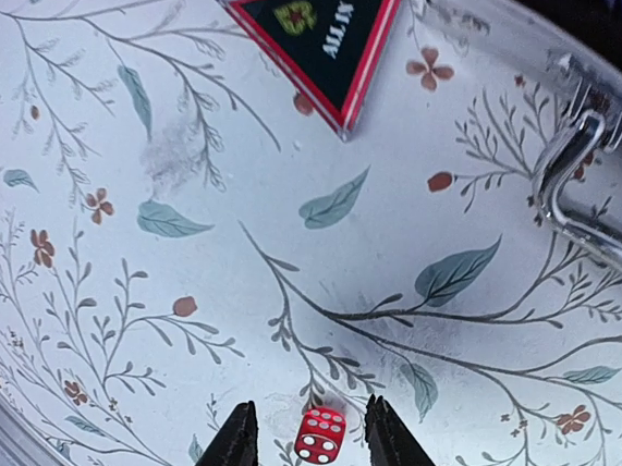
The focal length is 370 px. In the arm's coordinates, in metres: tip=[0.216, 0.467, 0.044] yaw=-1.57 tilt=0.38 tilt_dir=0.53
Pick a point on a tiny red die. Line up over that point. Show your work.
Tiny red die: at (322, 426)
Spot straight below the gripper: (329, 366)
Error right in the picture ≈ -0.001 m
Error up in the picture ≈ -0.019 m
Picture right, in the arm's axes = (cos(yaw), sin(yaw)) = (cos(-1.57), sin(-1.57)) = (0.001, -1.000)
Picture up, in the arm's axes = (-sin(yaw), cos(yaw)) = (1.000, 0.001)
Move = error right × picture right + error up × picture up = -0.001 × (0.001, -1.000) + (-0.019) × (1.000, 0.001) = (-0.019, 0.001) m
Target = tip + move = (0.216, 0.467) + (-0.019, 0.001) = (0.197, 0.468) m
Distance to move = √((-0.019)² + 0.001²) = 0.019 m
Lined up already (within 0.02 m)? 0.019 < 0.02, so yes
